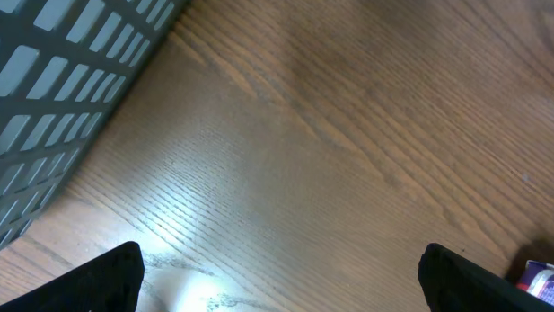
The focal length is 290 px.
Which lies at the greater depth: the spot at pixel (99, 84) or the spot at pixel (118, 227)?
the spot at pixel (118, 227)
Of the spot at pixel (408, 21) and the spot at pixel (30, 104), is the latter farther from the camera? (Y/N)
N
Give an estimate of the distance between the spot at pixel (208, 160) and the spot at pixel (481, 124). (in centimetres)
approx. 30.1 centimeters
Does the spot at pixel (208, 160) lie beyond 20 centimeters of the camera? (Y/N)
Y
